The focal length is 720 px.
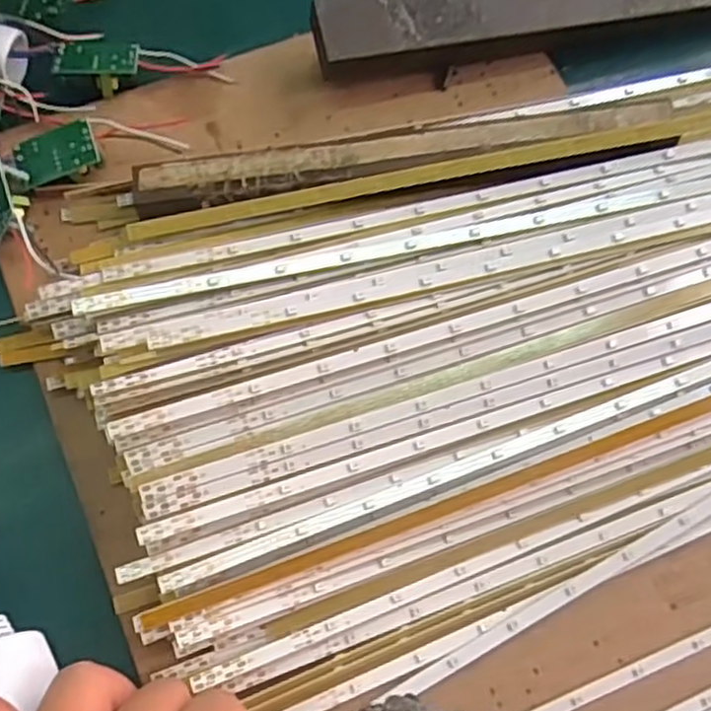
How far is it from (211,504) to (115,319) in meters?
0.080

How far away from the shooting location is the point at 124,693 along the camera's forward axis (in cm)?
22.0

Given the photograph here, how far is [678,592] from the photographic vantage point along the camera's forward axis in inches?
10.60

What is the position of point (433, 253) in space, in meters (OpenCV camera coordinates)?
(0.029, -0.038, 0.282)

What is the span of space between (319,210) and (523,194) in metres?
0.081

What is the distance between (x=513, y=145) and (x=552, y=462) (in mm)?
127

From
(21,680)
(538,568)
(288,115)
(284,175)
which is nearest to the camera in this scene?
(21,680)

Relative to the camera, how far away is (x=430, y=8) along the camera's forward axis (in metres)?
0.331

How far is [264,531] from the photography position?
0.246m

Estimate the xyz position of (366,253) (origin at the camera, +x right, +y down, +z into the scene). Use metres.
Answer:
(0.004, -0.038, 0.279)

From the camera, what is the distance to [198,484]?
24.1 centimetres

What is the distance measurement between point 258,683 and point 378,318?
13.7cm

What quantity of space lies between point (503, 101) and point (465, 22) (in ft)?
0.123

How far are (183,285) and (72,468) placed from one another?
82mm

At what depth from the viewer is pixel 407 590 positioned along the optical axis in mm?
252

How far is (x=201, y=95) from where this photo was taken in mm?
338

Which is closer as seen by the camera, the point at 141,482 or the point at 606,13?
the point at 141,482

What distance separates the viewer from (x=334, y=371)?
0.258 m

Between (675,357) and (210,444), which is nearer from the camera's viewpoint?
(210,444)

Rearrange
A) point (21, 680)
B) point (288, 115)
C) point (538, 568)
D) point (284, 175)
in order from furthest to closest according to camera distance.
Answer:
point (288, 115)
point (284, 175)
point (538, 568)
point (21, 680)

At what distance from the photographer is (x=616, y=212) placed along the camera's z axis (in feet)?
0.954

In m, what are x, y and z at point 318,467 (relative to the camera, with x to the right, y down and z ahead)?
(-0.013, 0.040, 0.250)

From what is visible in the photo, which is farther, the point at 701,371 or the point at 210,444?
the point at 701,371
